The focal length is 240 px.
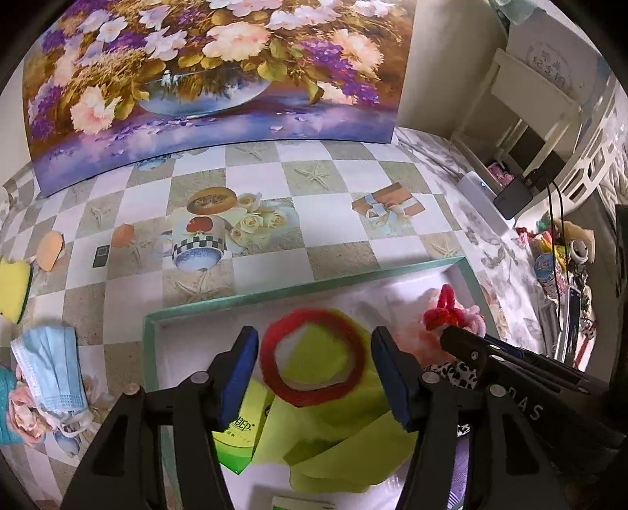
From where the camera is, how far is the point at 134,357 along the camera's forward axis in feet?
0.476

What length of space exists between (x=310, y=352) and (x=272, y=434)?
0.222ft

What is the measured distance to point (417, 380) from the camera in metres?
0.074

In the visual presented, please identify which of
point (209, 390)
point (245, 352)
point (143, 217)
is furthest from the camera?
point (143, 217)

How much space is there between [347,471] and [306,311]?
122 mm

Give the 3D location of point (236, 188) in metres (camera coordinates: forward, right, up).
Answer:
(0.237, -0.081, 0.086)

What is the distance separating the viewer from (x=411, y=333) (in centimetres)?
18.7

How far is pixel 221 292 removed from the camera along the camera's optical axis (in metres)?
0.186

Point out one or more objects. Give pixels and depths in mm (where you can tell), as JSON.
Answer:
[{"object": "teal-rimmed box", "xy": [298, 290], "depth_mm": 173}, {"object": "flower painting", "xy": [196, 79], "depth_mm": 193}, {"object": "yellow sponge", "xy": [13, 286]}, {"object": "blue face mask", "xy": [51, 364]}, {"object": "red fuzzy ring", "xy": [314, 394]}, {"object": "yellow-green cloth", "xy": [345, 423], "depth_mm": 135}]

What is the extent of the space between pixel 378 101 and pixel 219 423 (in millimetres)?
387

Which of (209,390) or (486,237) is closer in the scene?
(209,390)

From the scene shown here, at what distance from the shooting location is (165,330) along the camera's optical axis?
15.8 cm

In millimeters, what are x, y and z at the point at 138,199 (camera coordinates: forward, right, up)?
(212, -198, 79)

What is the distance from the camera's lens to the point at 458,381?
13.1 cm

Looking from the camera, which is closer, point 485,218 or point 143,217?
point 143,217

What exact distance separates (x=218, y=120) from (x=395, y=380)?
0.319m

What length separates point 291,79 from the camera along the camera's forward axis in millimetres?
232

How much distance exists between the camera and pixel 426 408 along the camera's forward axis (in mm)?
62
